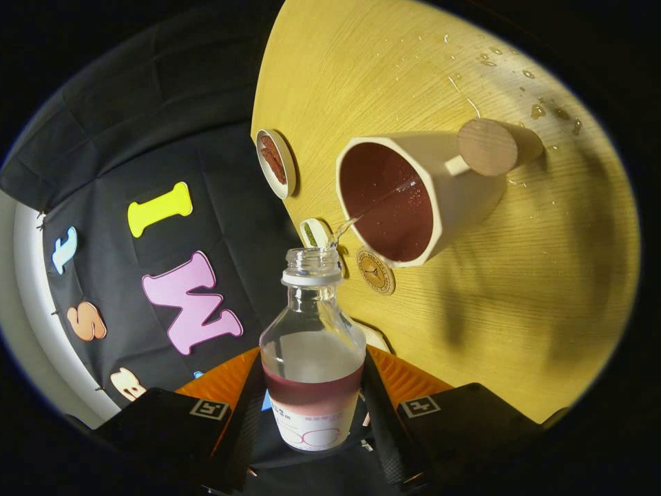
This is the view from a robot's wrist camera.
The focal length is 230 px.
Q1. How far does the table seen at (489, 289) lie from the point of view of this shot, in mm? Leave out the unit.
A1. 187

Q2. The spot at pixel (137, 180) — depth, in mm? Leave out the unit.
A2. 625

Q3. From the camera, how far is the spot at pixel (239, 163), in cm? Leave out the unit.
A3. 76.3

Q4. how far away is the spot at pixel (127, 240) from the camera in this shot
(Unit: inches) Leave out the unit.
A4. 22.9

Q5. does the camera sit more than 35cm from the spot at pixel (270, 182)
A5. yes

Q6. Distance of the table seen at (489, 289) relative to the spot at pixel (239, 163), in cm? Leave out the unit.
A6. 87.9

